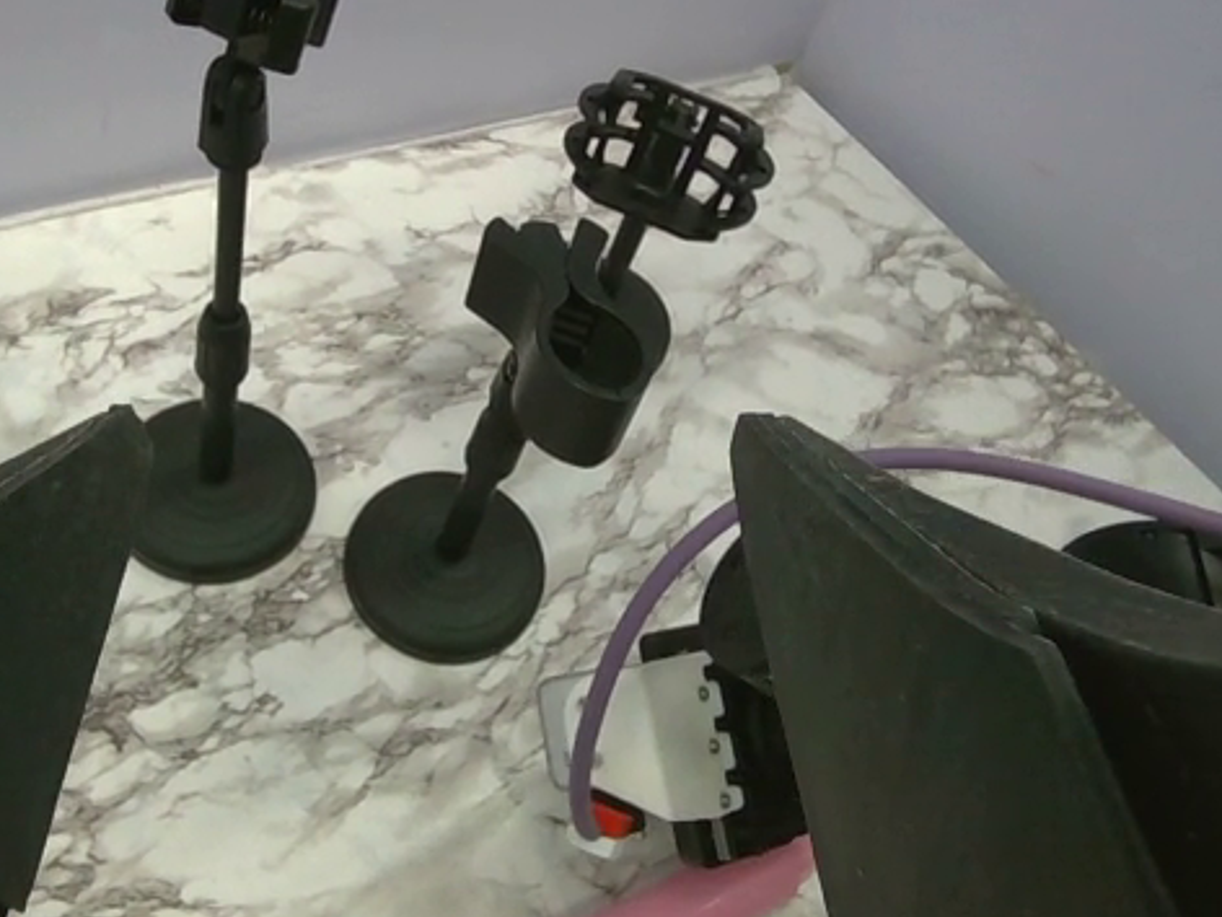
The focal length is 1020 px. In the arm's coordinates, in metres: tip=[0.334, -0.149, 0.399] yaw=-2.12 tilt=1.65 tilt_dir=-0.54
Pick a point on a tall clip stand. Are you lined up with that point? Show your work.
Tall clip stand: pixel (444, 560)
Going straight down, the gripper lands: below the picture
Error right in the picture ~ 0.061 m
Error up in the picture ~ 0.193 m
Picture right, in the arm's axes = (cos(yaw), sin(yaw)) = (cos(-2.12), sin(-2.12)) = (-0.522, -0.853)
Picture up, in the arm's axes = (-sin(yaw), cos(yaw)) = (0.853, -0.522)
Move = error right * picture right + error up * picture up = 0.061 * (-0.522, -0.853) + 0.193 * (0.853, -0.522) = (0.133, -0.153) m
Goal = tip + move = (0.334, -0.149) + (0.133, -0.153) = (0.467, -0.302) m
Length of the move = sqrt(0.133**2 + (-0.153)**2) = 0.203 m
Lined up (within 0.02 m)? 0.203 >= 0.02, so no
